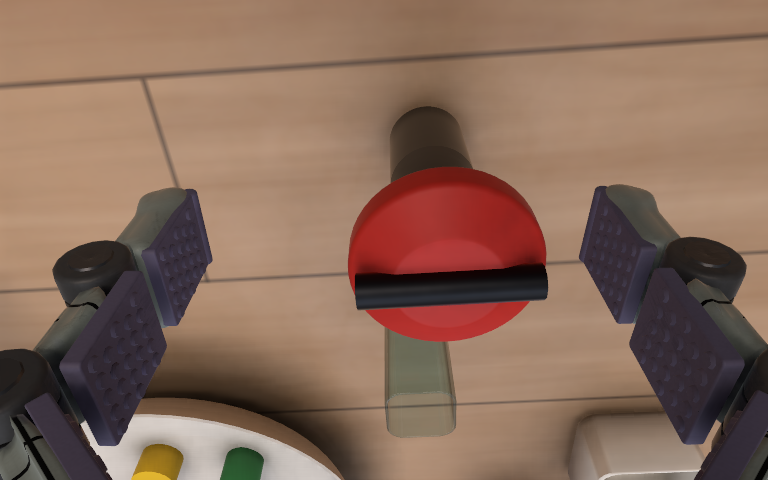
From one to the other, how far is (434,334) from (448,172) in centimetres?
5.9

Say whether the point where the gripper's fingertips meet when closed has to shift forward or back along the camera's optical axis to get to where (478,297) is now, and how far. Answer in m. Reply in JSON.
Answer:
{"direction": "forward", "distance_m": 0.027}

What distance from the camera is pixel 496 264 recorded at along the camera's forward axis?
167 millimetres

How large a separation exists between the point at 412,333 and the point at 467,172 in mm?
61

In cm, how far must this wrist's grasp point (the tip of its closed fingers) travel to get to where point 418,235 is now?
2.4

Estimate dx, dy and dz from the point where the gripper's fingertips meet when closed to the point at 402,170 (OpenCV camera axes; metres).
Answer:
(0.005, -0.025, 0.077)

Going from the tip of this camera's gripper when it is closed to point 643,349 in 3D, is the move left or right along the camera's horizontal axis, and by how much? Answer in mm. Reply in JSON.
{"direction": "right", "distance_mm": 52}

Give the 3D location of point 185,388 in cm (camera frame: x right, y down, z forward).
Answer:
(-13.6, 10.1, 36.7)

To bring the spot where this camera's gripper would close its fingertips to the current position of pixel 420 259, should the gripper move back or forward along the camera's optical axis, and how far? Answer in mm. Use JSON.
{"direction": "forward", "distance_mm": 25}

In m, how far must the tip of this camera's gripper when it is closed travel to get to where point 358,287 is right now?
0.034

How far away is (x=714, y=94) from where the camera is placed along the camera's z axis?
0.826 ft

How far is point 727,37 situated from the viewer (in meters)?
0.237

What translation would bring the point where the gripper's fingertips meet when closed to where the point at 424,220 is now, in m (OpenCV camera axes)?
(0.009, -0.003, 0.022)

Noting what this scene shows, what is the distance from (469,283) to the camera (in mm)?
166

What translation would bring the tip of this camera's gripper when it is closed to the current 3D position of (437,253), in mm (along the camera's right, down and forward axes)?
(13, 7, 24)

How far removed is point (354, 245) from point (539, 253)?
2.34 inches

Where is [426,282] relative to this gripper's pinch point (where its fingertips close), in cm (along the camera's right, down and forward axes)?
(1.0, 1.6, 2.6)

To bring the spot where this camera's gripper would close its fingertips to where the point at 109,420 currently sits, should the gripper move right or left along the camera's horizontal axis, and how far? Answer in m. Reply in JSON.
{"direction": "left", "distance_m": 0.052}

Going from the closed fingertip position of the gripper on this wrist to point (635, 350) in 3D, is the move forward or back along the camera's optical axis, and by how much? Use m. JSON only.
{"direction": "back", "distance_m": 0.024}

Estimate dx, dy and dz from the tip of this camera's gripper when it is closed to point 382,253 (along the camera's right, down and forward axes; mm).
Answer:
(-3, 7, 28)
